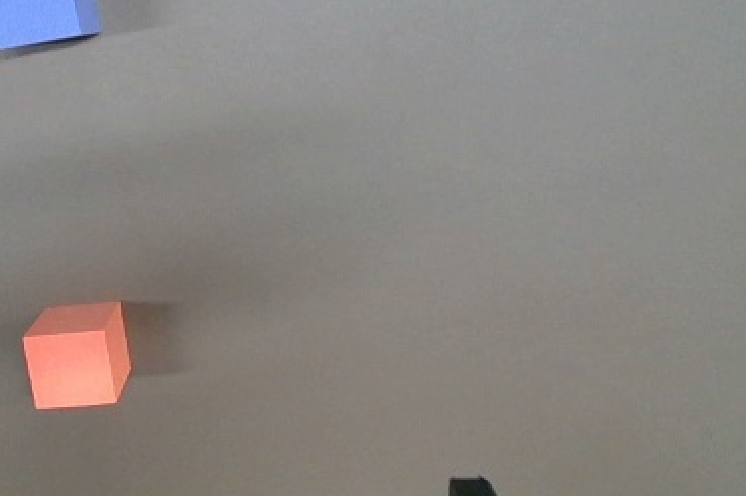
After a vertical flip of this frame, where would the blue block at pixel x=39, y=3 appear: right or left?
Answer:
Left
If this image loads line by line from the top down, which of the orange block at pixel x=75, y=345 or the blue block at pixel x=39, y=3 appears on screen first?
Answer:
The blue block
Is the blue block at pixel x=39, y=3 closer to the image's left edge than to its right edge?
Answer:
Yes
